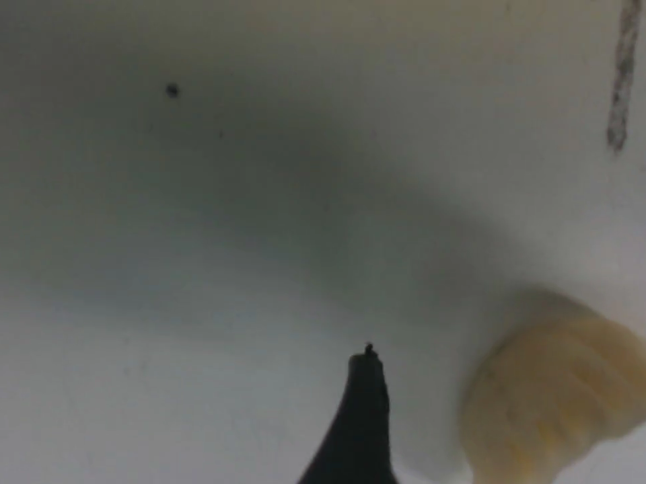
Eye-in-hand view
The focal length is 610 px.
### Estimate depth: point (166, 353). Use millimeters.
153

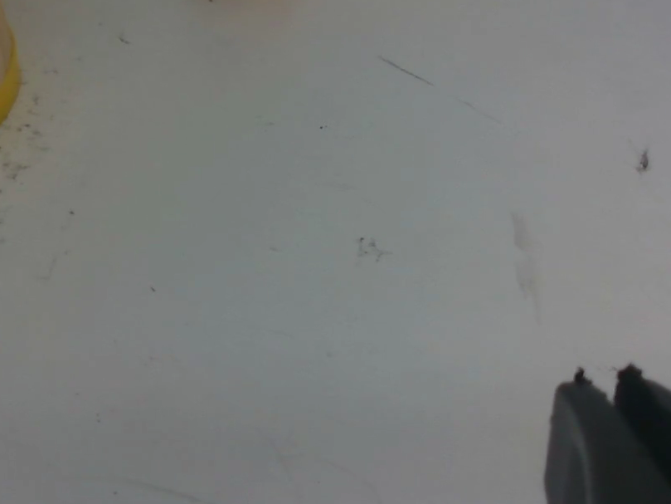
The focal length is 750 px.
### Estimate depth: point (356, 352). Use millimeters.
277

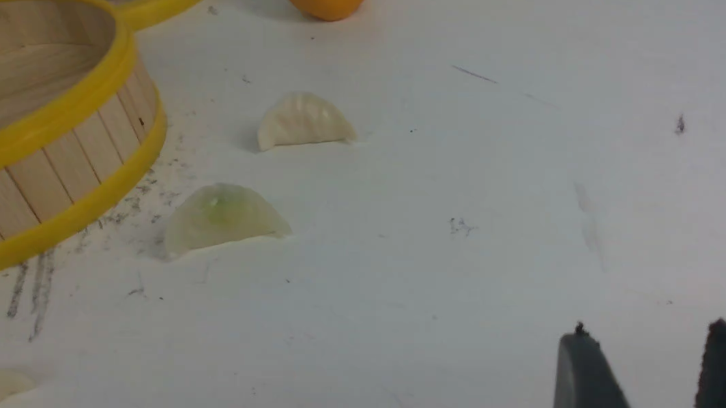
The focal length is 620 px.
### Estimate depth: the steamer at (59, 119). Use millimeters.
327

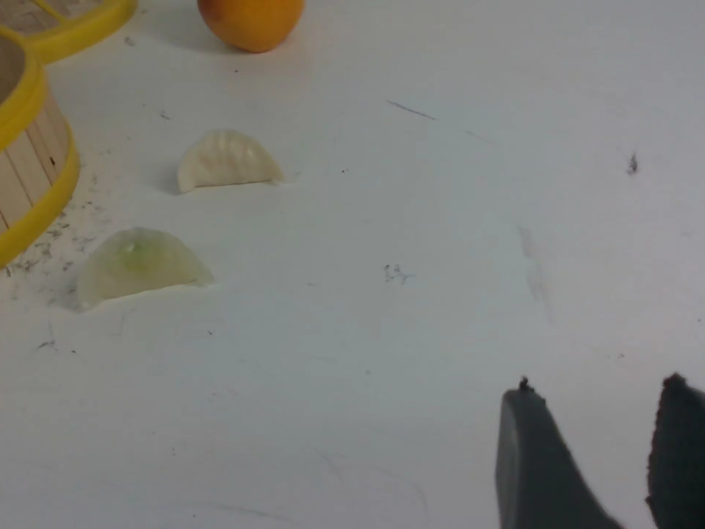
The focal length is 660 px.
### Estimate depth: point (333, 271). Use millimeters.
324

